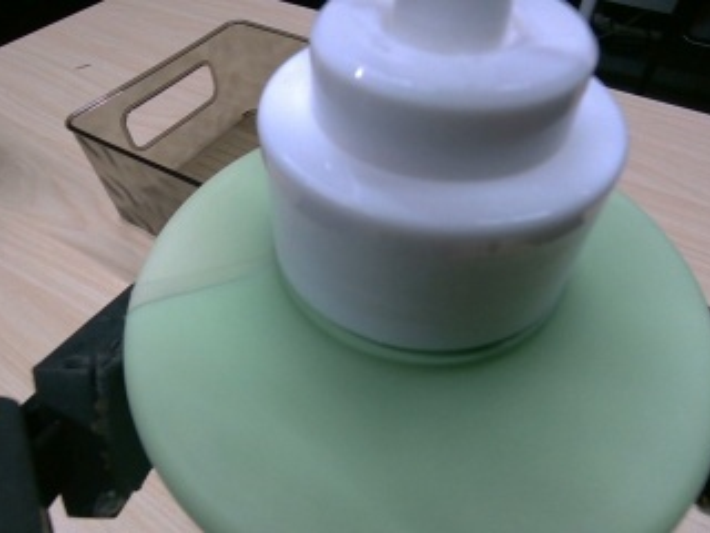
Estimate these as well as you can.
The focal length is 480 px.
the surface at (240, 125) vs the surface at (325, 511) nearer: surface at (325, 511)
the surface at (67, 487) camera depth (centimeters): 7
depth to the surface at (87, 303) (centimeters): 29
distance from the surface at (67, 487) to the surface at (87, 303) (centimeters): 25
